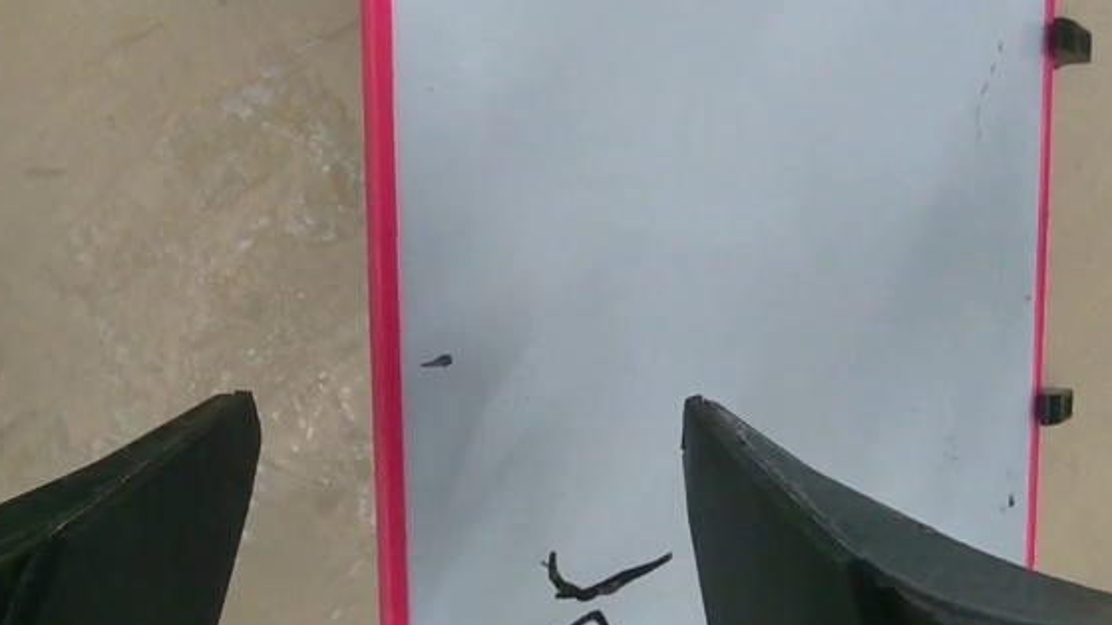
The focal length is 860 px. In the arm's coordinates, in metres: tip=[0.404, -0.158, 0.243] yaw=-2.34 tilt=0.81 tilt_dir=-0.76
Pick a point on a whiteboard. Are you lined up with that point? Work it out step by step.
Whiteboard: at (711, 0)
Where the gripper would land, going straight down: (475, 373)
Offset right in the image ≈ 0.062 m
Offset up in the image ≈ 0.097 m
Image right, in the arm's axes = (cos(yaw), sin(yaw)) = (cos(-2.34), sin(-2.34)) = (-0.696, -0.718)
Image up, in the arm's axes = (-sin(yaw), cos(yaw)) = (0.718, -0.696)
Move = offset right × image right + offset up × image up = 0.062 × (-0.696, -0.718) + 0.097 × (0.718, -0.696) = (0.026, -0.112) m
Goal = tip + move = (0.404, -0.158) + (0.026, -0.112) = (0.430, -0.270) m
Length of the move = √(0.026² + (-0.112)²) = 0.115 m
Lined up (within 0.02 m)? 0.115 ≥ 0.02, so no
